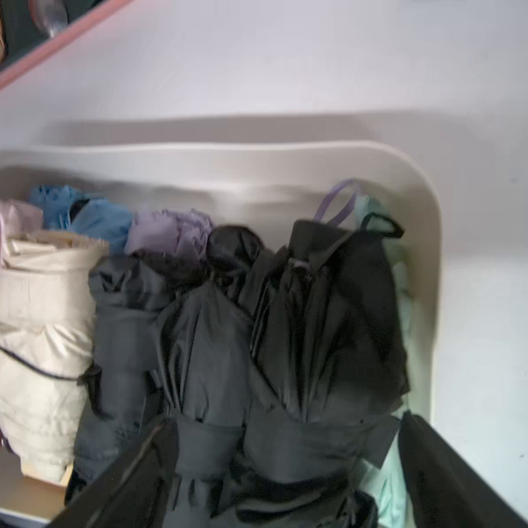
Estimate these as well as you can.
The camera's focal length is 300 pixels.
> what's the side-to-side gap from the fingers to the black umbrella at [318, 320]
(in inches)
right 0.6 in
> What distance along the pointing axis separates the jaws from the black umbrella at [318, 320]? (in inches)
2.1 in
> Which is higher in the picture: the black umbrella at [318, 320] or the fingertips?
the black umbrella at [318, 320]
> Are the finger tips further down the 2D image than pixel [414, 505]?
no
